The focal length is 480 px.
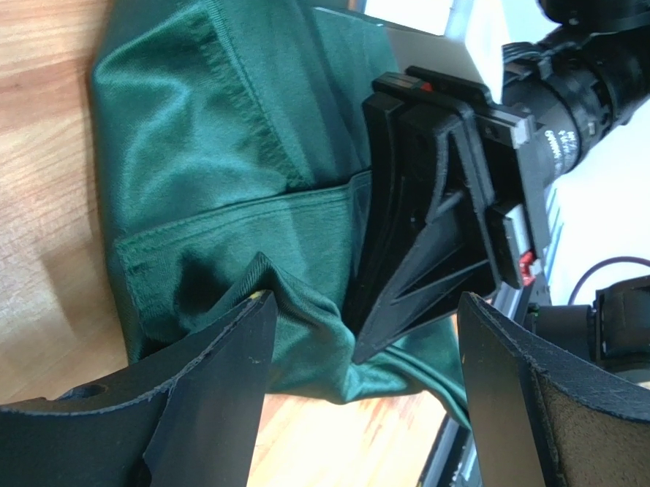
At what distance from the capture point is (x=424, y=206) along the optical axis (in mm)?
188

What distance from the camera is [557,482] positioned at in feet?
0.225

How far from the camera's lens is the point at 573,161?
0.671 ft

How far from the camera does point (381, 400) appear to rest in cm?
26.6

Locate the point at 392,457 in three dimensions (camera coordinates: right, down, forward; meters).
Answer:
(0.039, 0.123, 0.269)

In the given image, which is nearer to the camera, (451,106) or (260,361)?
(260,361)

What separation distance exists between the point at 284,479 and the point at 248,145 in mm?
141

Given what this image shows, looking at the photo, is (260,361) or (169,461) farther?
(260,361)

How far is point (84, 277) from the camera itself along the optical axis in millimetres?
148

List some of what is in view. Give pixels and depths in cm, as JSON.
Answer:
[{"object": "napkin", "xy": [224, 175], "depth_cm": 18.8}]

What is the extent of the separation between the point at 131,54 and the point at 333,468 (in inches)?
7.65

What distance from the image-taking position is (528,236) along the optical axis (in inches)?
7.90

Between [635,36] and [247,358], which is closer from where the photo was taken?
[247,358]

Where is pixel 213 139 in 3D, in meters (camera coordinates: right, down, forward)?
(-0.042, -0.040, 0.185)

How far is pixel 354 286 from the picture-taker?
221mm

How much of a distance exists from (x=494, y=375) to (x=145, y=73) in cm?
14.4

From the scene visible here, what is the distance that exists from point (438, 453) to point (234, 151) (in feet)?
0.815

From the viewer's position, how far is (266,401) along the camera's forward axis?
199mm
